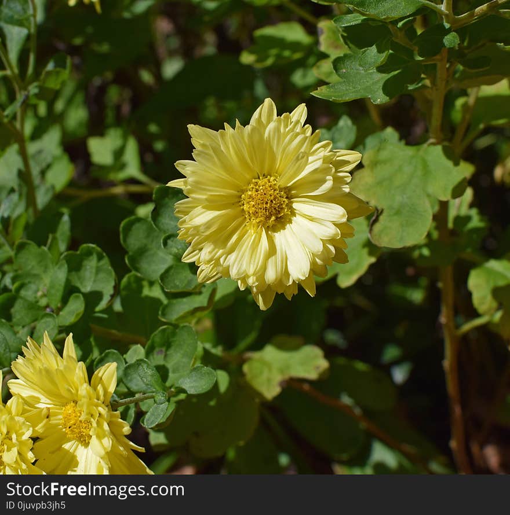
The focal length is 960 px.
Depth-wise, the thin branch at (361,420) or the yellow disc florets at (264,202): which comes first? Answer: the yellow disc florets
the depth at the green leaf at (407,189)? A rough figure will do. Write numbers in words. Answer: two hundred sixty-nine millimetres
Check the photo: how much farther is the plant stem at (447,289) than pixel (202,223)? A rough figure will do. Write numbers in words. Answer: sixty-eight millimetres
